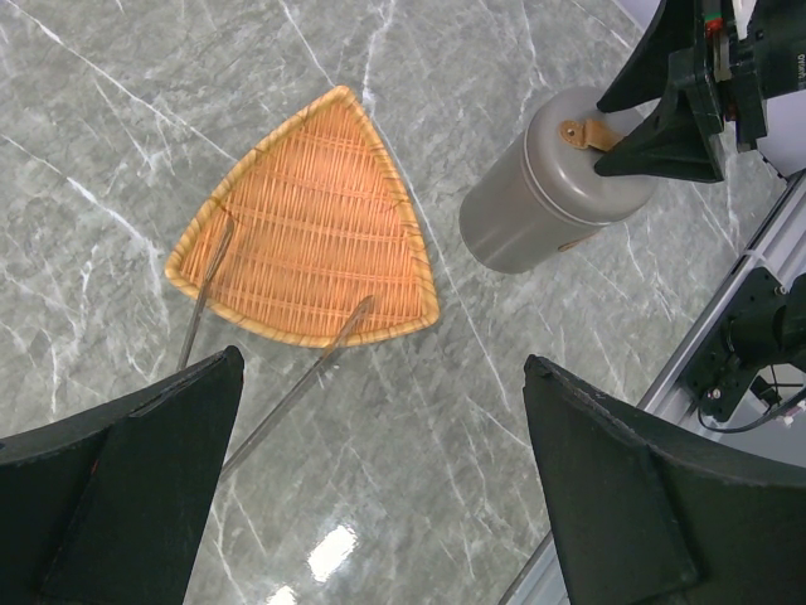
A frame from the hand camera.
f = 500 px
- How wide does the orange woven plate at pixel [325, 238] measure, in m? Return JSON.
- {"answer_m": 0.200}
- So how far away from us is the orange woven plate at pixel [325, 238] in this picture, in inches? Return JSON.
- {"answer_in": 18.2}
